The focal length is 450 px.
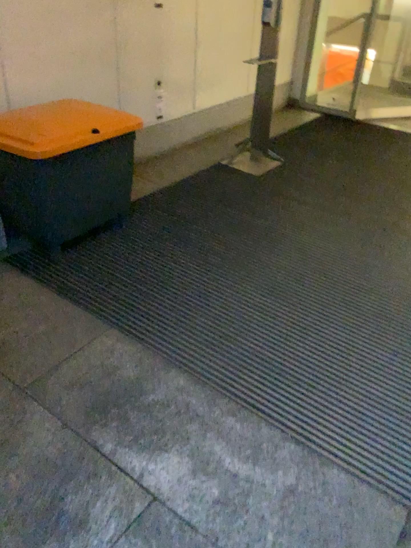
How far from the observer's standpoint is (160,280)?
250 centimetres

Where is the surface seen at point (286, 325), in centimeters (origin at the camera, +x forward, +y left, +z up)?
(223, -40, -28)

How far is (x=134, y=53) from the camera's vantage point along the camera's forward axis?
3.37m

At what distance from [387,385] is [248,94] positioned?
381 centimetres

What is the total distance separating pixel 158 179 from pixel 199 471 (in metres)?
2.53

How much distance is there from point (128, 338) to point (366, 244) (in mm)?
1703

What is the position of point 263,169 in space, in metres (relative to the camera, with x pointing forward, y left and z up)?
(3.91, -0.51, 0.85)

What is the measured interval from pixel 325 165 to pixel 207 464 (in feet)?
10.5

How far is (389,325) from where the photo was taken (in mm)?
2279

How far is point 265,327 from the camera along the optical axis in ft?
7.25

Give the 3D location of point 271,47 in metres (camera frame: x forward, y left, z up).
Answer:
(3.52, -0.52, 1.71)

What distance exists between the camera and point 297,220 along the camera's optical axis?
317 cm

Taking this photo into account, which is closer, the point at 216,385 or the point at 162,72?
the point at 216,385

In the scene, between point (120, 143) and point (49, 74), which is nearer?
point (120, 143)

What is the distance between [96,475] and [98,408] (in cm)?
28

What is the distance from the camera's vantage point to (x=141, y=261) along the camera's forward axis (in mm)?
2652

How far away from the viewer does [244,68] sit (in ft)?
15.3

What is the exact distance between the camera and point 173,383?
1879 mm

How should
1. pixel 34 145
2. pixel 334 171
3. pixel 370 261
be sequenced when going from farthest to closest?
pixel 334 171 > pixel 370 261 > pixel 34 145

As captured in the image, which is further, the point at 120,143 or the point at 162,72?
the point at 162,72

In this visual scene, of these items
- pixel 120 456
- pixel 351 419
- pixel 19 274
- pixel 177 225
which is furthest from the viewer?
pixel 177 225

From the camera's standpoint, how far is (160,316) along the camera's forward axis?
88.0 inches

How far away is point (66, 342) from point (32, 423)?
0.44 meters
